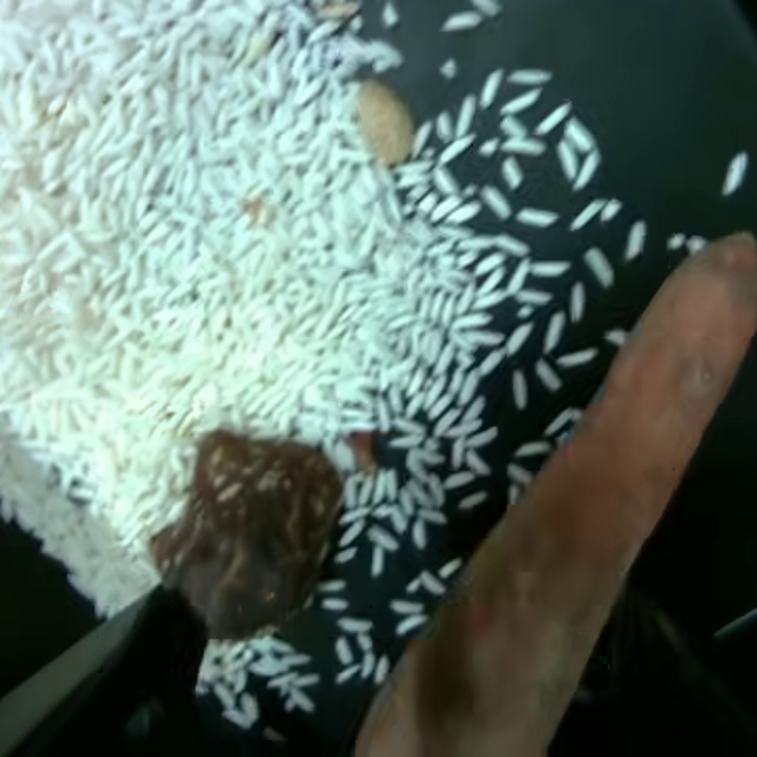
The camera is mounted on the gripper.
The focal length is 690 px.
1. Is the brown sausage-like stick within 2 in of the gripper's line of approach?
yes
